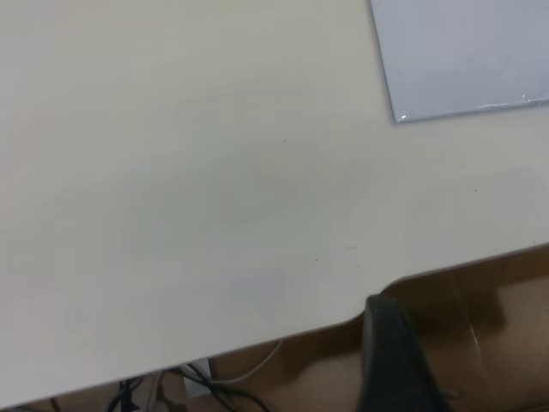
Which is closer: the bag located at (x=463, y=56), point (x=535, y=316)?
bag located at (x=463, y=56)
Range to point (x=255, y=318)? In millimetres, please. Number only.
453
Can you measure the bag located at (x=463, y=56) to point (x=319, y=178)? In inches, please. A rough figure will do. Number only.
7
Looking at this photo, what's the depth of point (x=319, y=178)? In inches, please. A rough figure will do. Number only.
19
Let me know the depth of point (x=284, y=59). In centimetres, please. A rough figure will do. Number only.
53
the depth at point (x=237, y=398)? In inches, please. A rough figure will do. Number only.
46
